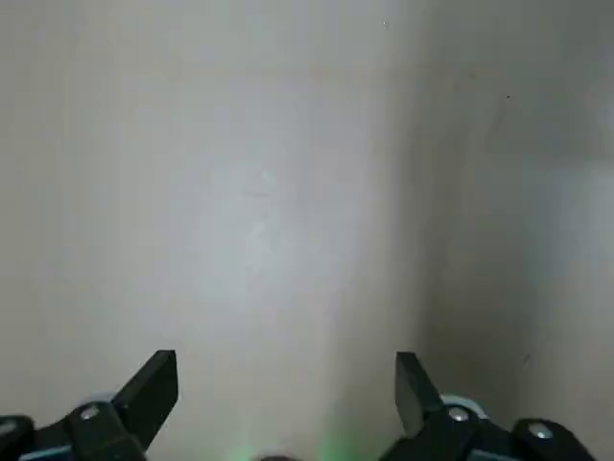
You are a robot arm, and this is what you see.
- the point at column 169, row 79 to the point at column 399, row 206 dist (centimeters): 38
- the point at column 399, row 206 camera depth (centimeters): 55
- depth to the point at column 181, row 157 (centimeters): 55
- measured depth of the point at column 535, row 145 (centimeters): 51
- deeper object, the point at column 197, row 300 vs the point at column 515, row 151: point at column 197, row 300
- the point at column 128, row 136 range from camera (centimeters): 55
